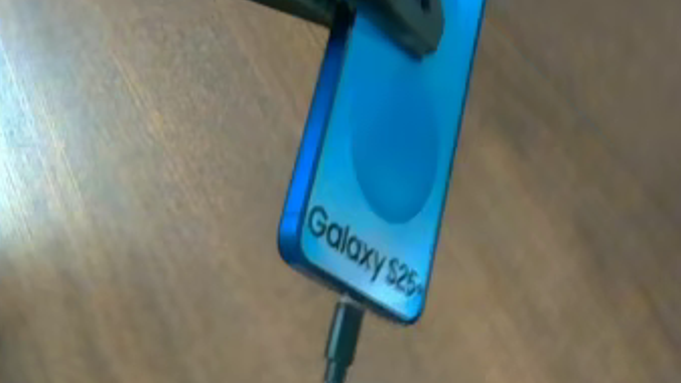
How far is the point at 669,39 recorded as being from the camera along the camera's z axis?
40.6cm

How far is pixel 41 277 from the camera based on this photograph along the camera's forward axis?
1.105 ft

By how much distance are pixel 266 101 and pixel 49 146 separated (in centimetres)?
13.1

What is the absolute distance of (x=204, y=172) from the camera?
1.195 ft

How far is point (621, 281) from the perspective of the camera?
351 mm

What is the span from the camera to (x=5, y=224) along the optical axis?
0.347 m

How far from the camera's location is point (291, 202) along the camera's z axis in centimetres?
18.3

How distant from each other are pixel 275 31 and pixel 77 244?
0.172m

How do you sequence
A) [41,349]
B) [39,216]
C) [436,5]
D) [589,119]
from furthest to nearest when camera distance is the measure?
[589,119] → [39,216] → [41,349] → [436,5]

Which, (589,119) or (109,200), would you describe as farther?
(589,119)

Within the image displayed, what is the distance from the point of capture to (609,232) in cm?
36.1

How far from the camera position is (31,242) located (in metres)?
0.344

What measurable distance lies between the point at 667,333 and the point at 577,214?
0.231ft

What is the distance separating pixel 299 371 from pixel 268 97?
15.7 centimetres

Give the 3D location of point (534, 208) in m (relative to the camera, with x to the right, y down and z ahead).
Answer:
(0.099, 0.010, 0.364)

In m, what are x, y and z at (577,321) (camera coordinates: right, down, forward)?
(0.114, 0.065, 0.342)

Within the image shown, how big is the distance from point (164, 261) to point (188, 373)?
6.3 centimetres

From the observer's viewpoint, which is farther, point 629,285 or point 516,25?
point 516,25

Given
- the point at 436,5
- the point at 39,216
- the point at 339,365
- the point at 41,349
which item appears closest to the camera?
the point at 339,365

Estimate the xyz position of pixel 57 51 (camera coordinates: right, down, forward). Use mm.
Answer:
(-176, -88, 391)

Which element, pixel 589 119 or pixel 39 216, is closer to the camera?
pixel 39 216

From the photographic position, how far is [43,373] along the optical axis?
317 mm

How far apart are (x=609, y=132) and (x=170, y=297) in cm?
25.1
